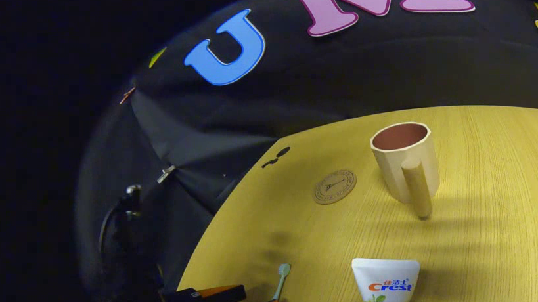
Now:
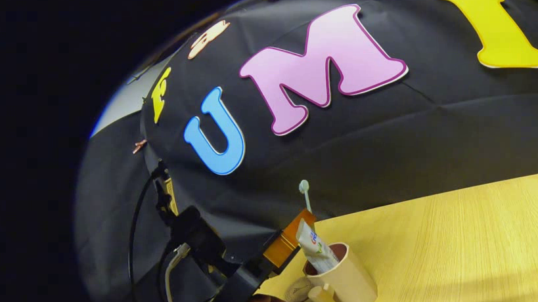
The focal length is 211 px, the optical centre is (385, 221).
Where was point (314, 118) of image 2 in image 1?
[364, 24]
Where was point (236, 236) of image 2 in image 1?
[226, 150]
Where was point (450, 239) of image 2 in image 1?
[498, 145]
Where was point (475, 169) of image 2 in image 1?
[511, 95]
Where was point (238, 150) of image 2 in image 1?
[255, 54]
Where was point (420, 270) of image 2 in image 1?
[479, 166]
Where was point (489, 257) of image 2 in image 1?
[537, 164]
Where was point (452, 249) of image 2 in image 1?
[503, 153]
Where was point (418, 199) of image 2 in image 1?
[452, 110]
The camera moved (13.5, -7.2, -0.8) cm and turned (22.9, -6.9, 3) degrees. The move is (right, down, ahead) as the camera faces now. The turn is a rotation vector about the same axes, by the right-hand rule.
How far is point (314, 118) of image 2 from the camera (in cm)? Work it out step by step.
In image 1: (364, 24)
Lens distortion: too large to triangulate
Depth by eye ≈ 41.2 cm
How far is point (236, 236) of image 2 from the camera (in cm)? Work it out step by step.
In image 1: (226, 150)
Lens distortion: too large to triangulate
Depth by eye ≈ 79.9 cm
